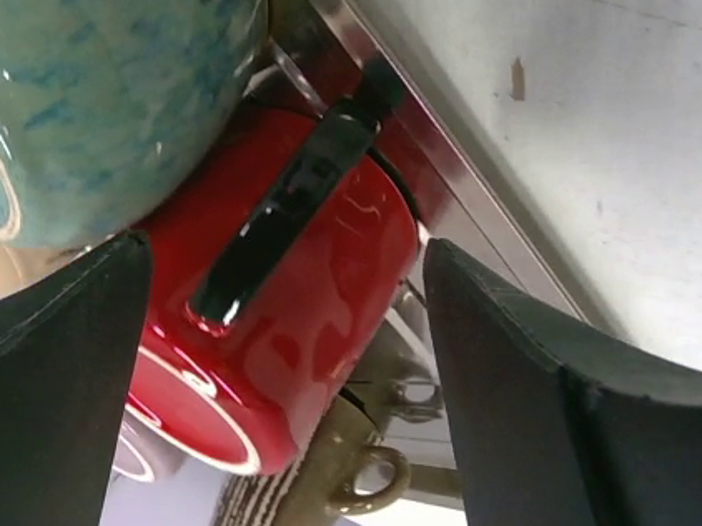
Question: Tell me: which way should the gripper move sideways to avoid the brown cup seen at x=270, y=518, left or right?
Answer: Right

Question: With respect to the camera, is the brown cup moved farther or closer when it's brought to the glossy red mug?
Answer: Closer

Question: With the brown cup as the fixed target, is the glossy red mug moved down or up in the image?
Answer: Down

